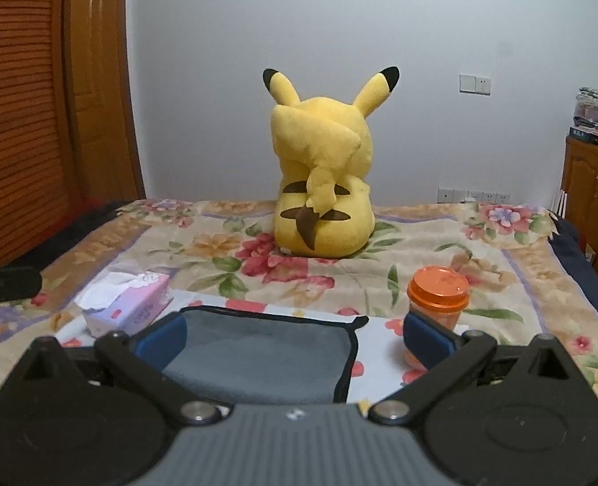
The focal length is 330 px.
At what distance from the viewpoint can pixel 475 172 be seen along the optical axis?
1.527 m

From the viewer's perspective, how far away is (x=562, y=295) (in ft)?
1.748

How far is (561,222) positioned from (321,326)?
825 mm

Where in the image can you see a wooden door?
(6, 101)

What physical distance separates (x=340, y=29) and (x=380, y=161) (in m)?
0.721

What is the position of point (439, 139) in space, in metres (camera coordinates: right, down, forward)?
(0.712, -0.524, 1.505)

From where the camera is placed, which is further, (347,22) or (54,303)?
(347,22)

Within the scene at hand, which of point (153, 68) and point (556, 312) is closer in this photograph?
point (556, 312)

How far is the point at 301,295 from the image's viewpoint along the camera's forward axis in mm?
633

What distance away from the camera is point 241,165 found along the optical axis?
180.7 cm

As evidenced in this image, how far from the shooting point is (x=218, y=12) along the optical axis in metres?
1.425

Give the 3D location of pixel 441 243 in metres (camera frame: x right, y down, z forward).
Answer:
(0.359, 0.001, 0.774)

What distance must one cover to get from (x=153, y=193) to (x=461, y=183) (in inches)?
74.10

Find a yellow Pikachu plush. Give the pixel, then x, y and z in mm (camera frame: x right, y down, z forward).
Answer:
(322, 172), at (47, -142, 654)

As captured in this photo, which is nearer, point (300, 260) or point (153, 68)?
point (300, 260)

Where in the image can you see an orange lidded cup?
(437, 296)

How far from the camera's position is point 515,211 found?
85.3cm

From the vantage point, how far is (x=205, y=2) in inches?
55.46

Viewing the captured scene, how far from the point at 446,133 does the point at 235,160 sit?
1.155 m

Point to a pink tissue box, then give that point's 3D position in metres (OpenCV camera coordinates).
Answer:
(131, 305), at (-0.271, 0.103, 0.477)

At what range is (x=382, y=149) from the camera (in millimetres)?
1601
